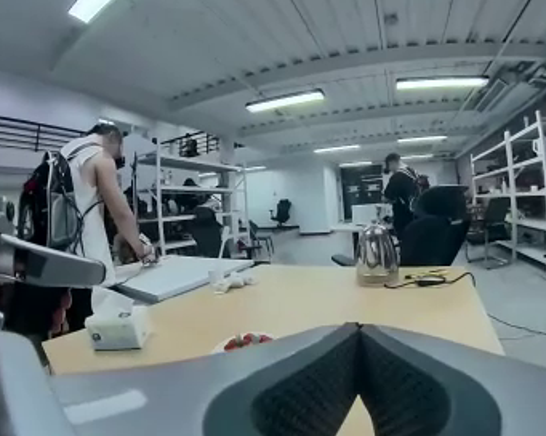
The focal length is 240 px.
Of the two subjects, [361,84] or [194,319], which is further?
[361,84]

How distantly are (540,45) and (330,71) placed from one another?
8.649 ft

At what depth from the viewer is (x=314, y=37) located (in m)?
2.24

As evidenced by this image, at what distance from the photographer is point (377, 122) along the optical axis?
4305 mm

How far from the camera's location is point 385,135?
14.332 feet

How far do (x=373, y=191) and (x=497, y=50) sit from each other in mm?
3434

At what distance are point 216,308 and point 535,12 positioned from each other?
11.066ft

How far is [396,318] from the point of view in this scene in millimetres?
508

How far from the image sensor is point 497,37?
4.822 ft

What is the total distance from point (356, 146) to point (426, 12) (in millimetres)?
3188

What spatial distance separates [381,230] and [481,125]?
484.5cm

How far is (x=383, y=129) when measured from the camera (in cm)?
432.2

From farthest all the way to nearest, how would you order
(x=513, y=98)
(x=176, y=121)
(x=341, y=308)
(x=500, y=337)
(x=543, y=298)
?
(x=176, y=121) → (x=513, y=98) → (x=543, y=298) → (x=500, y=337) → (x=341, y=308)

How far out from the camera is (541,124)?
143.6 centimetres

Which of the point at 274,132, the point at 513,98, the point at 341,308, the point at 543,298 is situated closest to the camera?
the point at 341,308

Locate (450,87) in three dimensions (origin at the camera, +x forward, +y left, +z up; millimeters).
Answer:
(2754, -2618, 2106)

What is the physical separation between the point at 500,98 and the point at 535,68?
0.84 metres

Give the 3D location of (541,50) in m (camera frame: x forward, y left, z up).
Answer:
(1.224, -2.841, 1.998)

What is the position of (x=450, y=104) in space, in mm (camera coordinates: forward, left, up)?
(3225, -3017, 2077)

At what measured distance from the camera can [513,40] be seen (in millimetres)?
1398

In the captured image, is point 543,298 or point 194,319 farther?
point 543,298

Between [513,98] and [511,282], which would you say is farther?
[513,98]

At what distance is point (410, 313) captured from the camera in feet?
1.68
